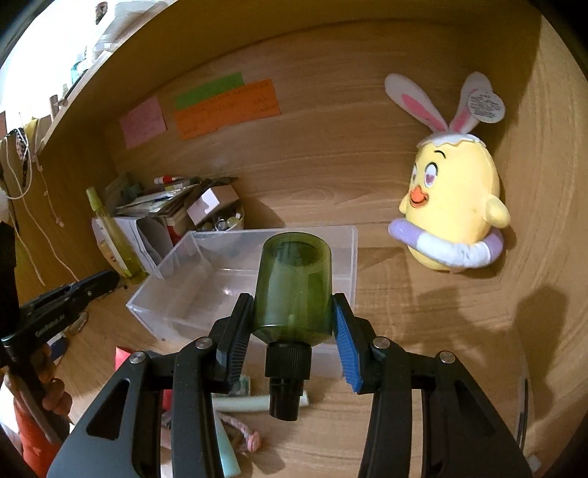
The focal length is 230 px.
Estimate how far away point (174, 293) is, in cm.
29.6
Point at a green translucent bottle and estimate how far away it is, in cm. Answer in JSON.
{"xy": [293, 317], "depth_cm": 9.3}
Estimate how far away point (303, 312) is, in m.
0.095
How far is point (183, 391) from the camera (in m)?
0.049
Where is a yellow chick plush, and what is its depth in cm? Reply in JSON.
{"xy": [452, 204], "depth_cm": 19.6}
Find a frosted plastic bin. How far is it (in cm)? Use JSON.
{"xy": [194, 288], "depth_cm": 33.5}
